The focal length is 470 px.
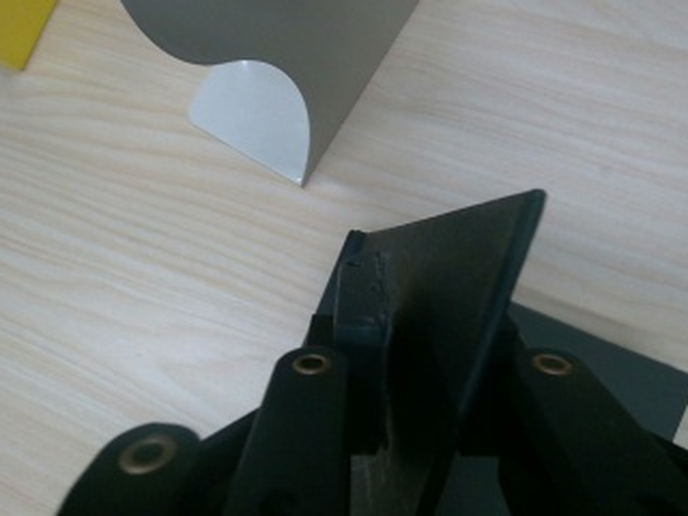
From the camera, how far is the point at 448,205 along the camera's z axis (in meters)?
0.227

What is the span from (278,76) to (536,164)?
0.465ft

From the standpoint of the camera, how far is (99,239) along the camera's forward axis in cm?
26.6

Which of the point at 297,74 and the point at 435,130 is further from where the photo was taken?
the point at 435,130

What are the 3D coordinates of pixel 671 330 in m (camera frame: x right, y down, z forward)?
(0.145, 0.032, 0.200)

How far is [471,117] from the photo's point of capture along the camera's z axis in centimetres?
22.9

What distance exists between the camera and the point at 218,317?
0.246 metres

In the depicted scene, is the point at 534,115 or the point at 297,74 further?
the point at 534,115

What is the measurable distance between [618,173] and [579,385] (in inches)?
7.19

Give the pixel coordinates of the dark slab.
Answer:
[467, 259]

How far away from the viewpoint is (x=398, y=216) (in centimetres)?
23.2

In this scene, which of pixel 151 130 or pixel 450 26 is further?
pixel 151 130

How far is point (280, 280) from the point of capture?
0.241m

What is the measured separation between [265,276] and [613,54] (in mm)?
202

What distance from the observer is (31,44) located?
28.9 centimetres

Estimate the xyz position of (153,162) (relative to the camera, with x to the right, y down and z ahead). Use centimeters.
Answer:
(-10.6, -5.4, 26.5)

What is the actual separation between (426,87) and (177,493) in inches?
8.79

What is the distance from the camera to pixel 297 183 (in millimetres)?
244
